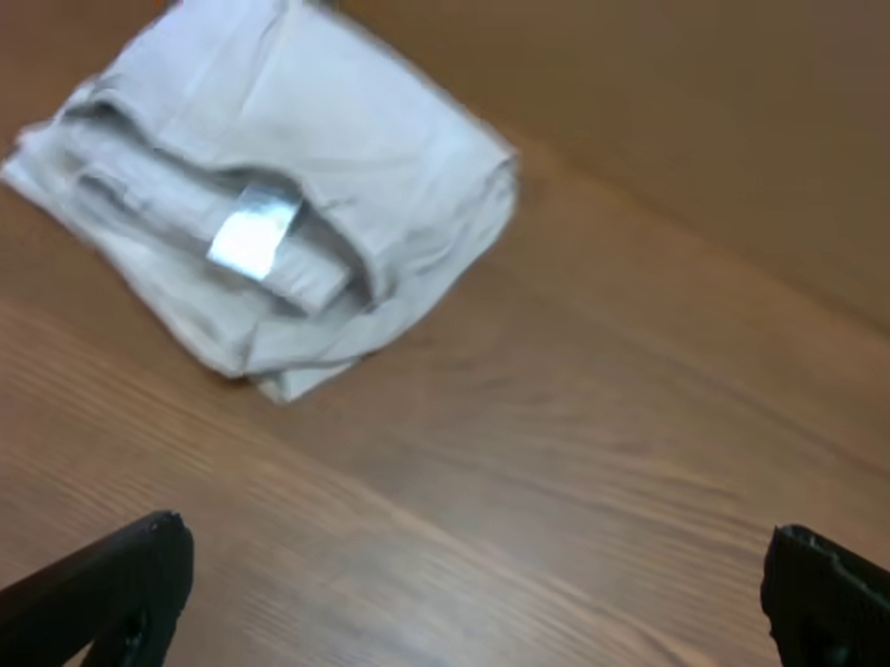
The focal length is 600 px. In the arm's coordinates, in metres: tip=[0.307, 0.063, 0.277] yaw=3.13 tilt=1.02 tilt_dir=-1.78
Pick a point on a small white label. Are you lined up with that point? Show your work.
Small white label: at (251, 232)
Going straight down, the gripper lands at: (313, 643)
Gap right in the picture ≈ -0.078 m
Gap up in the picture ≈ 0.231 m
Picture right, in the arm's axes = (cos(yaw), sin(yaw)) = (cos(3.13), sin(3.13)) = (-1.000, 0.012)
Picture up, in the arm's axes = (-sin(yaw), cos(yaw)) = (-0.012, -1.000)
Move = gap right × picture right + gap up × picture up = -0.078 × (-1.000, 0.012) + 0.231 × (-0.012, -1.000) = (0.075, -0.232) m
Goal = tip + move = (0.307, 0.063) + (0.075, -0.232) = (0.382, -0.169) m
Length of the move = √(0.075² + (-0.232)²) = 0.244 m
Lined up (within 0.02 m)? 0.244 ≥ 0.02, so no
